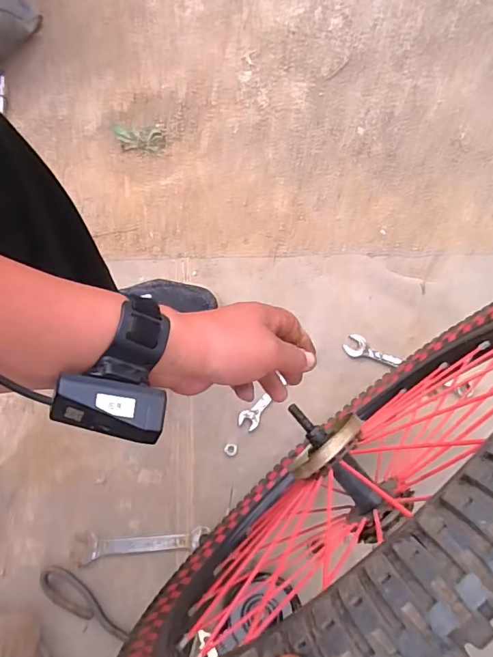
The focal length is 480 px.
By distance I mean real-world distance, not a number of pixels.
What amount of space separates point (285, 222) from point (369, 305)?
19.6 cm

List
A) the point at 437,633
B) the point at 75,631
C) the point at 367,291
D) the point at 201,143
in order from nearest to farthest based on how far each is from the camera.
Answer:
the point at 437,633 → the point at 75,631 → the point at 367,291 → the point at 201,143

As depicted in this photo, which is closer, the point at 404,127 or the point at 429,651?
the point at 429,651

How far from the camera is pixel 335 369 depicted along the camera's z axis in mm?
735

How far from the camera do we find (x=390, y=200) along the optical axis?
0.833 metres

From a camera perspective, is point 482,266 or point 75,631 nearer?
point 75,631

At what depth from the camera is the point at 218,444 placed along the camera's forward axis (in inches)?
27.10

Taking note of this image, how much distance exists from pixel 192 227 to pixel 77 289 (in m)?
0.499

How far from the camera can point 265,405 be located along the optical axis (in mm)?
701

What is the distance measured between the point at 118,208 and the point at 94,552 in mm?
525

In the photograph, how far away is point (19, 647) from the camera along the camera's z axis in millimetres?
573

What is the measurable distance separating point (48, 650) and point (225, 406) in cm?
36.0

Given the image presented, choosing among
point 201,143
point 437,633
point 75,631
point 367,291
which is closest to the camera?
point 437,633

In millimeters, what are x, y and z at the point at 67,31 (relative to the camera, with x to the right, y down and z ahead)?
(-355, -587, 955)

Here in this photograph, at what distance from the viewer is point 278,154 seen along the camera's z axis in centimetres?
85.2

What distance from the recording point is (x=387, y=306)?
75.9cm

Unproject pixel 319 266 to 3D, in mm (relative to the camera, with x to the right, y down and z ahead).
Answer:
(119, -102, 788)

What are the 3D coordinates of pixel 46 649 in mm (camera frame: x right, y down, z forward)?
(-238, 383, 576)

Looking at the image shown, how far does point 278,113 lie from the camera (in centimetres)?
88.3

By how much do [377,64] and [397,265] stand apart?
0.426 m

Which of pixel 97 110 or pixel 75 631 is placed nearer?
pixel 75 631

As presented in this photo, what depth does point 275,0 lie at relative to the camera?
3.185 ft

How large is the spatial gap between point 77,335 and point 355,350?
504mm
